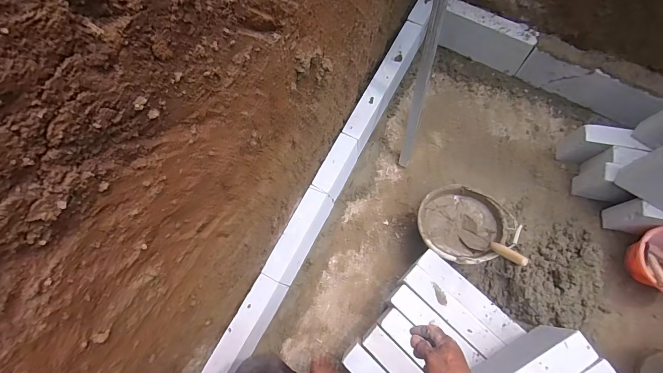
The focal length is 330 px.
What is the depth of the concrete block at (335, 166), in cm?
133.4
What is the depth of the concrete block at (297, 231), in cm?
126.8
